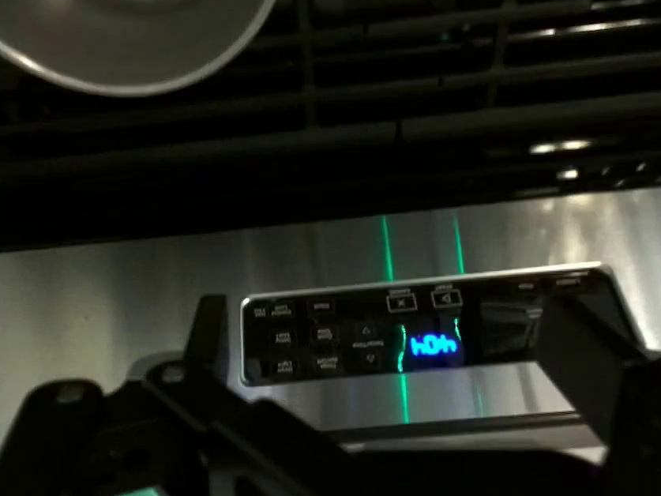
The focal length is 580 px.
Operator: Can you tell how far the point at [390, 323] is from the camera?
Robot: Around 40.1 cm.
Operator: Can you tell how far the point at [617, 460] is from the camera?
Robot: Around 8.9 cm.
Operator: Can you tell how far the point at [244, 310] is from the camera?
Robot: Around 40.7 cm.
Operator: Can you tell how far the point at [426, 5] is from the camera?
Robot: Around 42.9 cm.
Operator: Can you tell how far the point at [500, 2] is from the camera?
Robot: Around 42.7 cm.
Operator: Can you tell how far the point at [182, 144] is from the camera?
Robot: Around 48.4 cm.
